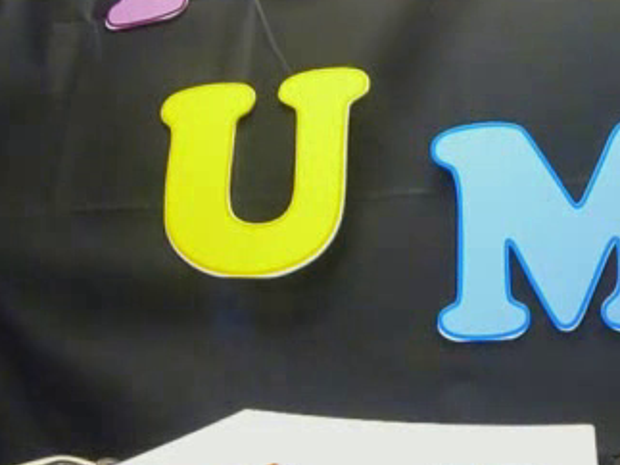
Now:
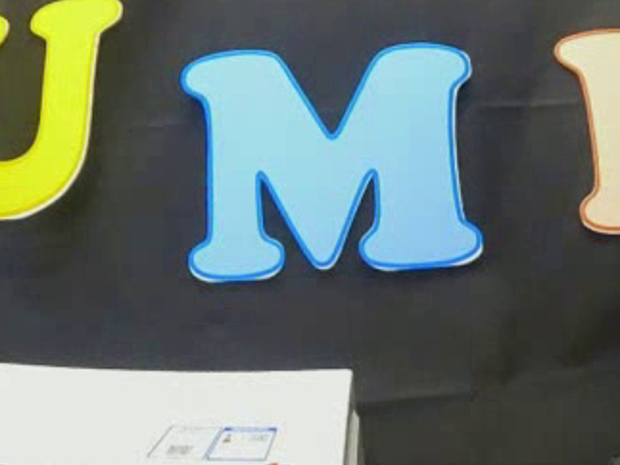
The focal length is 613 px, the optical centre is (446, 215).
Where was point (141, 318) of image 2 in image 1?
[390, 373]
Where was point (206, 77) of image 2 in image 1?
[454, 149]
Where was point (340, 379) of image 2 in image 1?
[584, 433]
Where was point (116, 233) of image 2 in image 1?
[367, 293]
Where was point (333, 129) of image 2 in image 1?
[577, 198]
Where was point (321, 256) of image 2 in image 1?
[565, 318]
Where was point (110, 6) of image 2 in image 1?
[356, 78]
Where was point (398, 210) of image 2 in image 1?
out of view
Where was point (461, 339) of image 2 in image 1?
out of view
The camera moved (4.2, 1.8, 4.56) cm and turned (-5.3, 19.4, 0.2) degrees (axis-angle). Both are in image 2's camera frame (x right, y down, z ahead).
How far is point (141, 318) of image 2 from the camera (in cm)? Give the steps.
In image 1: (390, 373)
Lens distortion: too large to triangulate
Depth by eye: about 63.4 cm
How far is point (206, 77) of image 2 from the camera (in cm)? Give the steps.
In image 1: (454, 149)
Lens distortion: too large to triangulate
Depth by eye: about 67.0 cm
